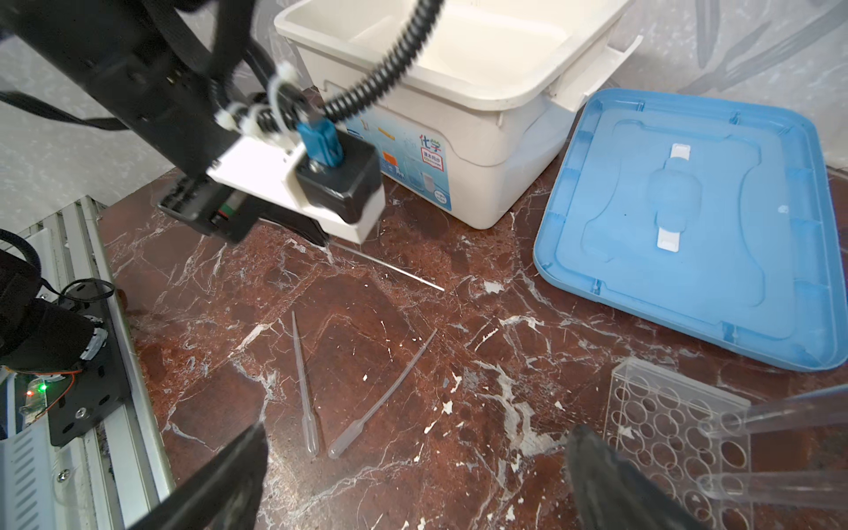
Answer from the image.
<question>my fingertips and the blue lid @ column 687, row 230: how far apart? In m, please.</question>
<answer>Approximately 0.377 m.</answer>
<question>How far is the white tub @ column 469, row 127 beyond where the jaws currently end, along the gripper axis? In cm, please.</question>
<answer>About 20.3 cm.</answer>
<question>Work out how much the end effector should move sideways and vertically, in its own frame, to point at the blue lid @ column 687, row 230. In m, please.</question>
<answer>Go 0.295 m right and 0.022 m down.</answer>
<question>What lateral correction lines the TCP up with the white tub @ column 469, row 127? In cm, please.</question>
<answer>Roughly 4.9 cm right.</answer>
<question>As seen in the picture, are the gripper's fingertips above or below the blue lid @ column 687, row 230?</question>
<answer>The gripper's fingertips appear below the blue lid @ column 687, row 230 in the picture.</answer>
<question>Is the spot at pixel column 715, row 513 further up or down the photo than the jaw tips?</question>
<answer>In the photo, the spot at pixel column 715, row 513 appears further down.</answer>
